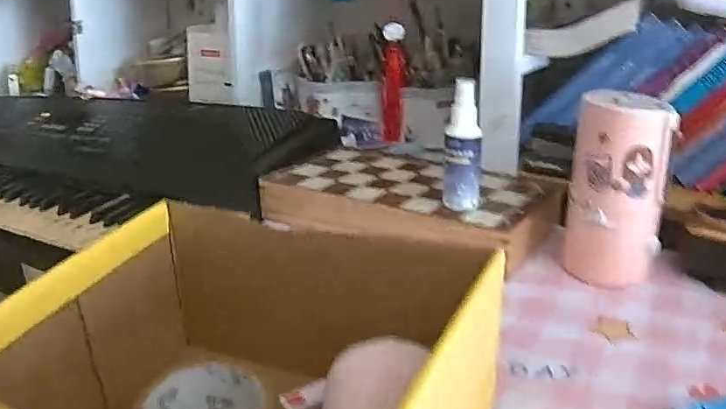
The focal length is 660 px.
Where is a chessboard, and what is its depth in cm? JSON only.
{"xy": [394, 194], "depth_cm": 60.7}
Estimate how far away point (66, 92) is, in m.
1.041
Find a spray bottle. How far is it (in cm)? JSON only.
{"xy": [462, 151], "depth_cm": 54.9}
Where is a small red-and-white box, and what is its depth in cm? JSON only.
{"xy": [304, 400], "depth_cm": 36.1}
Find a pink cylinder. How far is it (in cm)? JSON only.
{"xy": [617, 190], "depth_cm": 51.4}
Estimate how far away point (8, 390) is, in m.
0.287
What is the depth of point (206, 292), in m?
0.420
